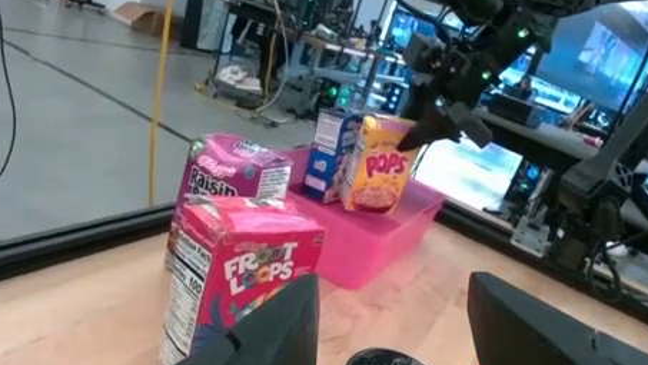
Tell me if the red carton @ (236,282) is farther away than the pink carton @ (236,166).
no
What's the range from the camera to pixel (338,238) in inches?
17.4
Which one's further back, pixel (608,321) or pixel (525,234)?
pixel (525,234)
